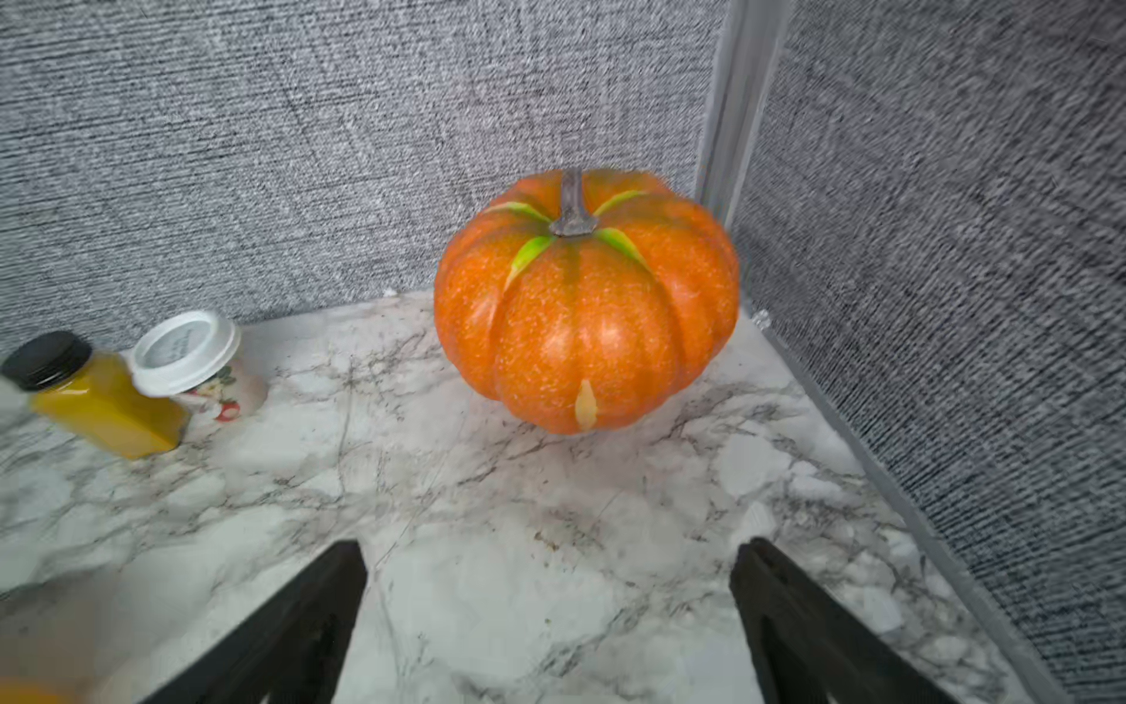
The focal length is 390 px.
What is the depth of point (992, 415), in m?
0.240
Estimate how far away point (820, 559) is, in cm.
25.1
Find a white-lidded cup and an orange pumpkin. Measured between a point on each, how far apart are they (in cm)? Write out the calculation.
White-lidded cup: pixel (189, 366), depth: about 29.5 cm
Orange pumpkin: pixel (586, 305), depth: about 22.3 cm
Offset in the image plane: about 29.3 cm
Depth offset = 29.5 - 22.3 = 7.2 cm
Straight-line distance = sqrt(offset in the image plane^2 + depth offset^2) = sqrt(29.3^2 + 7.2^2) = 30.2 cm
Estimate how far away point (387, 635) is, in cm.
24.4
